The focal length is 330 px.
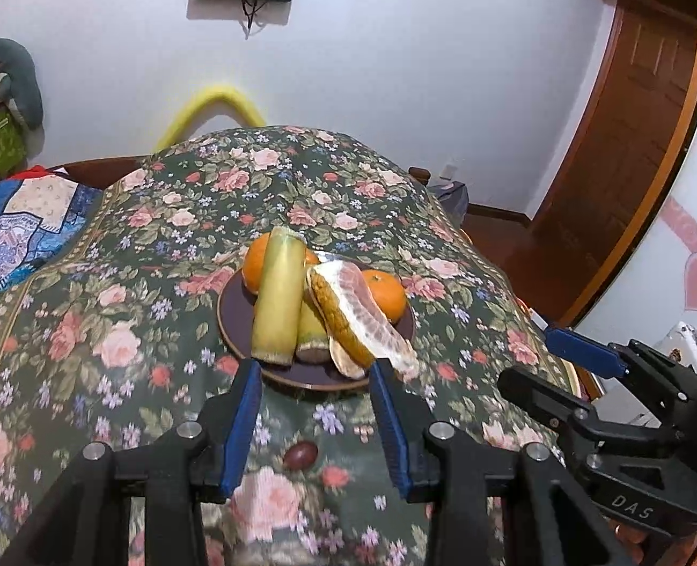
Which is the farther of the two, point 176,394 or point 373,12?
point 373,12

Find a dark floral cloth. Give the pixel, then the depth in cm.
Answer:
(129, 325), 24.2 cm

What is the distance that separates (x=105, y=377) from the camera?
0.654ft

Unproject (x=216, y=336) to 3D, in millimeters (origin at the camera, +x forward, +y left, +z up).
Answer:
(269, 114, -47)

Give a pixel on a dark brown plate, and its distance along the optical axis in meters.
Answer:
(231, 314), 0.289 meters

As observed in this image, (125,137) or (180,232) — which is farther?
(125,137)

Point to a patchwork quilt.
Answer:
(6, 234)

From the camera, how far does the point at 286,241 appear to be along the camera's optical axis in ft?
0.879

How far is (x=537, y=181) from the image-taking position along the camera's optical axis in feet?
6.553

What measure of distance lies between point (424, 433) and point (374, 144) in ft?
5.316

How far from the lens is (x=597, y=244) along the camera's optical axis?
5.242 ft

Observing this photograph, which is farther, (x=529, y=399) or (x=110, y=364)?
(x=110, y=364)

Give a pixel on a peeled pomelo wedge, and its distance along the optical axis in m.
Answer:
(360, 320), 0.252 m

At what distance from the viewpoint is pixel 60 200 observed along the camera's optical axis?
1.886ft

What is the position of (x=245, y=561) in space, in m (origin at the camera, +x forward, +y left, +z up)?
(0.142, 0.058, -0.173)

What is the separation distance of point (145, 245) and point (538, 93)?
6.844 feet

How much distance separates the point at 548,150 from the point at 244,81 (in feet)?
6.252

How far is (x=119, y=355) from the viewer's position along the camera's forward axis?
0.217 meters

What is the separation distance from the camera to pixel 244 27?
3.163 feet

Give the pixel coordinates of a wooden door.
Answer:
(628, 142)

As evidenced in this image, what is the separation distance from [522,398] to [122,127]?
62.06 inches

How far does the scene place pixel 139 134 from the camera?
3.671ft
